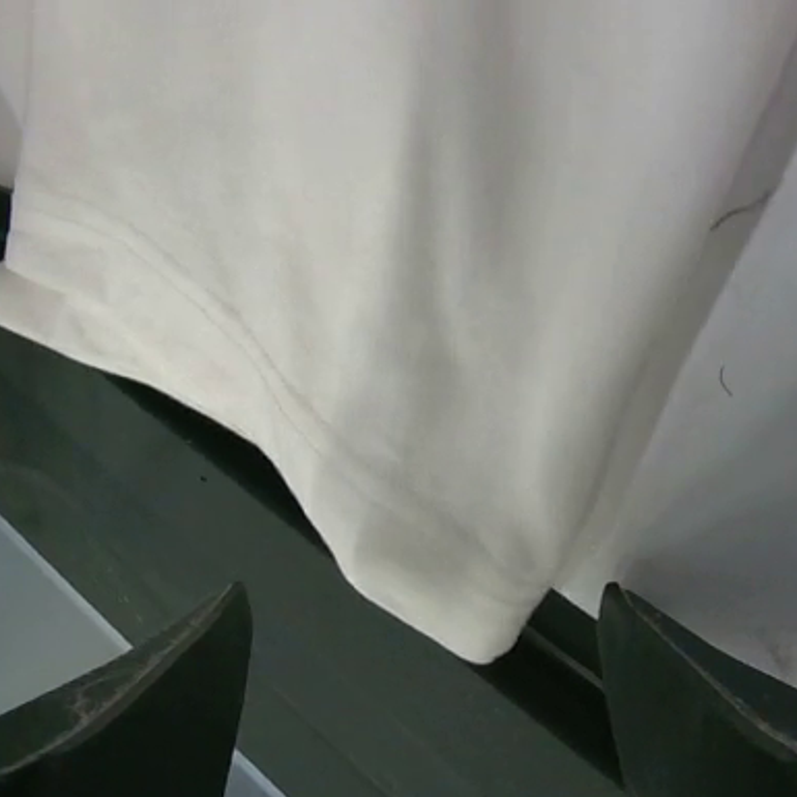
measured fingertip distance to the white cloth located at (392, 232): 0.068 meters
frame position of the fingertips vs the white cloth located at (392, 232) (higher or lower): lower
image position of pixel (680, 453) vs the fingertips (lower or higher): higher
